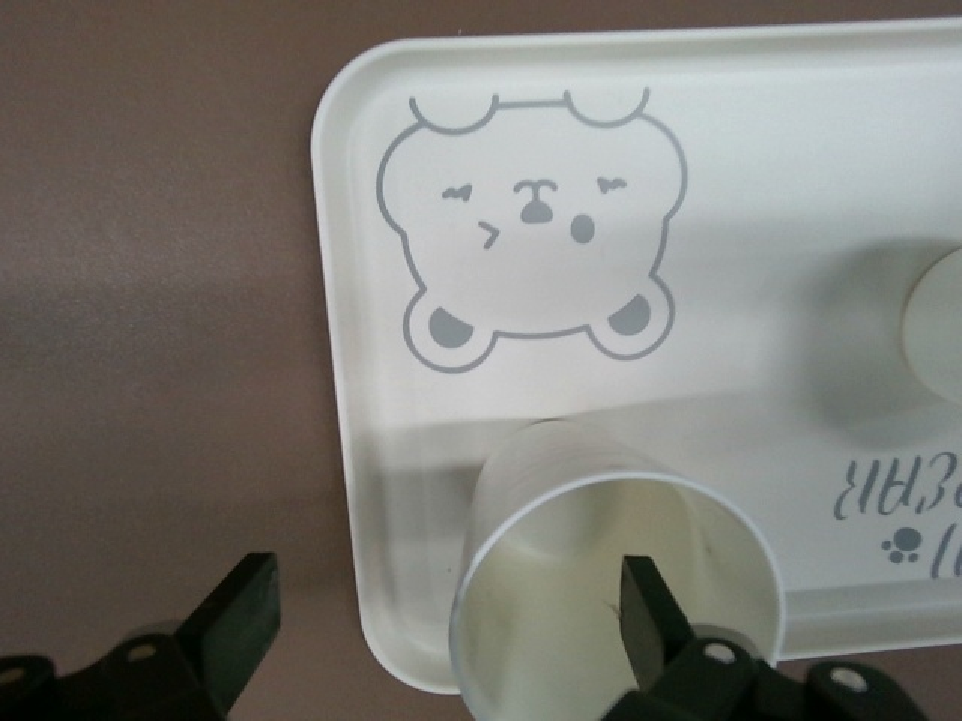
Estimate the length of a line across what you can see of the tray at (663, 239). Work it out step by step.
Actual size ≈ 20.2 cm
Opposite edges: (334, 369), (899, 348)
Apparent size = √((899 - 334)² + (369 - 348)²) = 565 px
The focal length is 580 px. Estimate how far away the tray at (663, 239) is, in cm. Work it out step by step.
Distance from the camera = focal length × actual size / apparent size = 580 × 20.2 / 565 = 20.7 cm
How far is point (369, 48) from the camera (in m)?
0.186
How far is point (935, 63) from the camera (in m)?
0.195
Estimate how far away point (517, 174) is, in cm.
19.2
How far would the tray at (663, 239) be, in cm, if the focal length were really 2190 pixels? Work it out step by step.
Distance from the camera = focal length × actual size / apparent size = 2190 × 20.2 / 565 = 78.3 cm
